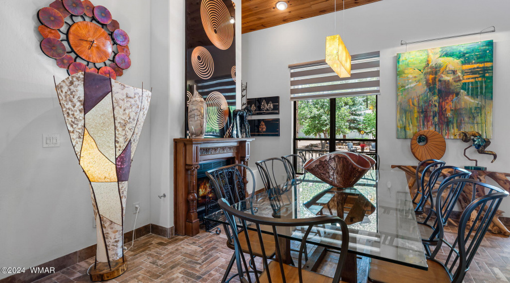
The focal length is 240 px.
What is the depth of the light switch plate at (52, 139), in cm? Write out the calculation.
Opposite edges: (42, 140), (59, 140)
True size ~ 14.4 cm
Apparent size = 59 - 42 = 17 px
Distance from the camera = focal length * true size / apparent size = 240 * 14.4 / 17 = 203.3 cm
